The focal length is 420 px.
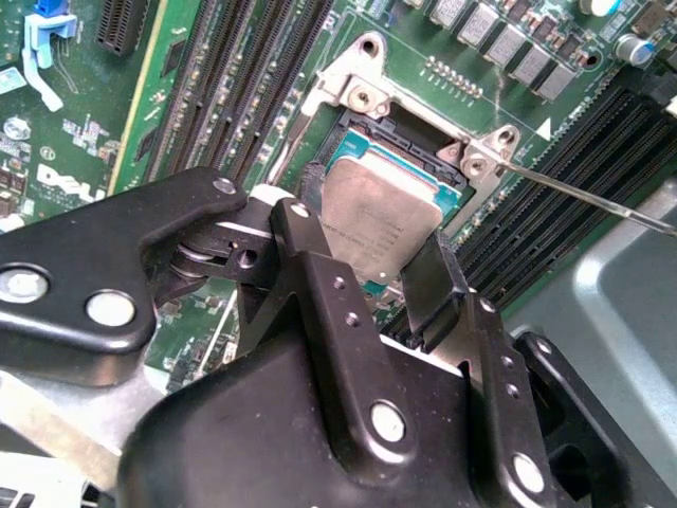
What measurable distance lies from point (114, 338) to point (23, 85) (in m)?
0.127

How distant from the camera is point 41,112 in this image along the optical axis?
0.142 metres

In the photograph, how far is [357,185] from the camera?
0.140 m

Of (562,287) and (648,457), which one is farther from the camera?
(562,287)

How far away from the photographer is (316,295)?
3.10 inches

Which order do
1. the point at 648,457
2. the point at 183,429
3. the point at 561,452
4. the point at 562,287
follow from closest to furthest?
the point at 183,429 → the point at 561,452 → the point at 648,457 → the point at 562,287

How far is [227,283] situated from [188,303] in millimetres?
24

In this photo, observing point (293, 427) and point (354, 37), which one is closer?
point (293, 427)

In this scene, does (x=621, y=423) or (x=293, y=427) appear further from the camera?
(x=621, y=423)

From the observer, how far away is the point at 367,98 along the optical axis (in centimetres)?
13.3

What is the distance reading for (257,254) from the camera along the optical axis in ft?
0.355

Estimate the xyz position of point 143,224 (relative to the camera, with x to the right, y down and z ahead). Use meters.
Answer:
(-0.036, -0.005, 0.078)

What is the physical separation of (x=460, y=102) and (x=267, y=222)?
0.077 metres

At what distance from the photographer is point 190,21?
11.8cm

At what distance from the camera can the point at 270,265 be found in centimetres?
10.9

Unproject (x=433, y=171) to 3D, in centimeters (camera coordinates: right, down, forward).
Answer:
(3.4, -2.8, 15.0)

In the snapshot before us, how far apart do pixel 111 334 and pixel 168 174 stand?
0.106 meters

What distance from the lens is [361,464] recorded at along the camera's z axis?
5.7cm

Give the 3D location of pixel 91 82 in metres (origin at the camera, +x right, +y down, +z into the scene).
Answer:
(-0.081, -0.056, 0.136)

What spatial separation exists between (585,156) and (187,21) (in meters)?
0.135

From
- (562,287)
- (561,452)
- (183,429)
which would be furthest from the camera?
(562,287)

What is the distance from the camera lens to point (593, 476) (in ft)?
0.296

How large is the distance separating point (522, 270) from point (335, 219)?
85 millimetres
